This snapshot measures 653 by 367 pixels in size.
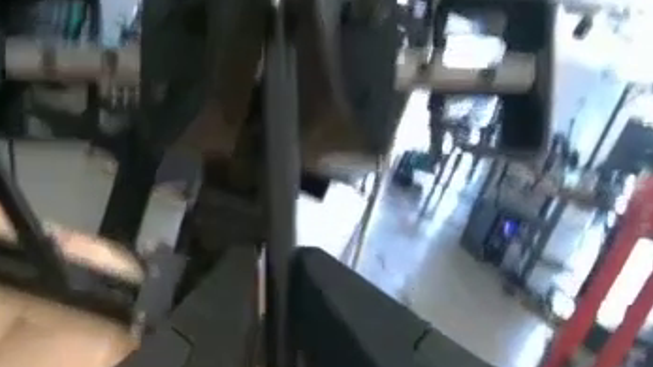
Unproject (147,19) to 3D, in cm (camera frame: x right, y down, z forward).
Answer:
(-5.3, -4.9, 17.8)

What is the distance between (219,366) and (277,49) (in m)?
0.078

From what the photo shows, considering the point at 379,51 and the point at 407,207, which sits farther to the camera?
the point at 407,207

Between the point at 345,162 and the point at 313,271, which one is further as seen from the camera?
the point at 345,162

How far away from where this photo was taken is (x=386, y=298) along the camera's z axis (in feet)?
0.279

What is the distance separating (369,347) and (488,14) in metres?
0.175

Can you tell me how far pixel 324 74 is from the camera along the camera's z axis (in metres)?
0.146

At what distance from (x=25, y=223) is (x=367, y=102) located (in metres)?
0.476

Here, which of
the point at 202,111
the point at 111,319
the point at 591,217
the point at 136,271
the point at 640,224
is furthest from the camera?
the point at 591,217

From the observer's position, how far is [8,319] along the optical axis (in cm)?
50.7

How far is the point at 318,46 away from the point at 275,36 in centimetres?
1.4

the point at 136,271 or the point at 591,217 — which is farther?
the point at 591,217

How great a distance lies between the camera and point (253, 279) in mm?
89

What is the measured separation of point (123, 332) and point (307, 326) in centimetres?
52.6

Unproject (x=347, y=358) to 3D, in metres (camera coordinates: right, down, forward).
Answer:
(0.002, 0.022, 0.077)

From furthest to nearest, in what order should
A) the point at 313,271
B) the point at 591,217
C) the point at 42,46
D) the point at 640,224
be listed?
1. the point at 591,217
2. the point at 640,224
3. the point at 42,46
4. the point at 313,271

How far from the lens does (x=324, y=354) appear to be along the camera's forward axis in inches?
3.37

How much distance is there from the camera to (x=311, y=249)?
0.104 meters

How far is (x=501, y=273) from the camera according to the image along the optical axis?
489.6 cm

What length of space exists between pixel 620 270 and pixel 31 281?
49.9cm

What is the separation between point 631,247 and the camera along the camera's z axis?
45.1 cm

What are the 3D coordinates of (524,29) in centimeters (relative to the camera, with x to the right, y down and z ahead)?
(6.6, -5.2, 22.2)

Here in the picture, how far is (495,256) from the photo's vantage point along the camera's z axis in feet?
16.243
